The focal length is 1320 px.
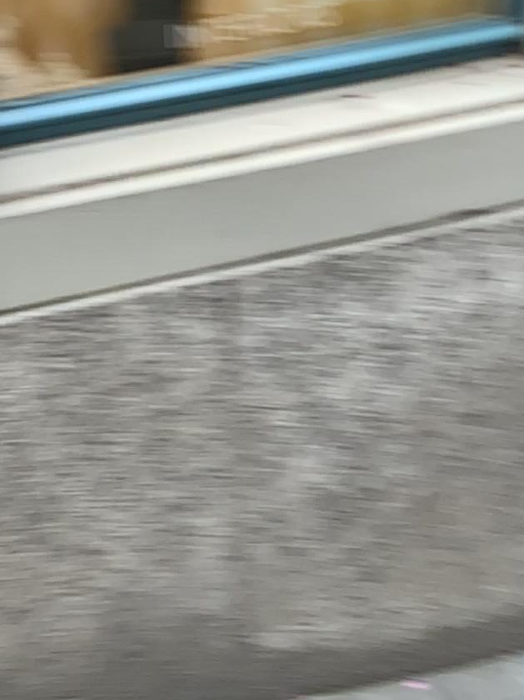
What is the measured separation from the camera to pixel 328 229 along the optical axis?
1842 millimetres

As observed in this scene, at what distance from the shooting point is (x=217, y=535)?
6.50 ft

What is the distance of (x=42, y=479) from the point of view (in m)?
1.82

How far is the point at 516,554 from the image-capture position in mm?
2228

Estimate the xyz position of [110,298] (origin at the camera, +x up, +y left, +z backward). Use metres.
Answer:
(0.07, 0.20, -1.75)

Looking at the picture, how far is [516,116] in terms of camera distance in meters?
1.89

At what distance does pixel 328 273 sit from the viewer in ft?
6.11

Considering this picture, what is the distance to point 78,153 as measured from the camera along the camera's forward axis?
1.73 metres

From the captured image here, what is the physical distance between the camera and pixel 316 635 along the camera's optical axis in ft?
7.03

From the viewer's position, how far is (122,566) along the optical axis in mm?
1943
